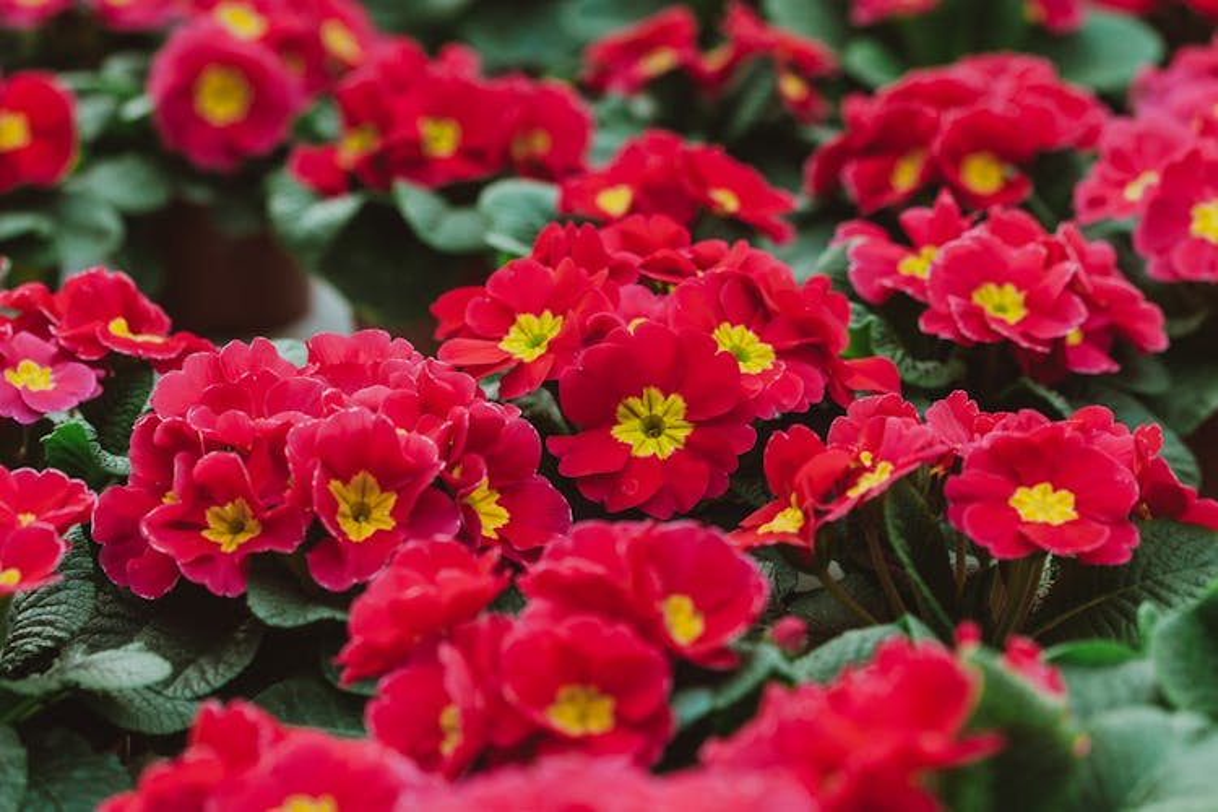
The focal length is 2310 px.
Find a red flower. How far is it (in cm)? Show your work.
Position in the image: (653, 583)
Edge pixels: (536, 564), (764, 606)
Span in pixels = √((764 − 536)² + (606 − 564)²) = 232 px
Physical span ≈ 4.6 cm
Distance = focal length × physical span ÷ span in pixels = 2310 × 4.6 ÷ 232 = 45.8 cm
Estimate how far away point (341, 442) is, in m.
0.50
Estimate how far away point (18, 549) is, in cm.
48.8
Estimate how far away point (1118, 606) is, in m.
0.52
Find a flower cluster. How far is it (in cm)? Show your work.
Position in the image: (319, 468)
Edge pixels: (104, 494), (539, 445)
Span in pixels = √((539 − 104)² + (494 − 445)²) = 438 px
Physical span ≈ 9.7 cm
Distance = focal length × physical span ÷ span in pixels = 2310 × 9.7 ÷ 438 = 51.2 cm
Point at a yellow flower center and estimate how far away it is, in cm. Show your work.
Position in the image: (652, 424)
Edge pixels: (617, 423), (692, 426)
Span in pixels = √((692 − 617)² + (426 − 423)²) = 75 px
Physical span ≈ 1.8 cm
Distance = focal length × physical span ÷ span in pixels = 2310 × 1.8 ÷ 75 = 55.4 cm
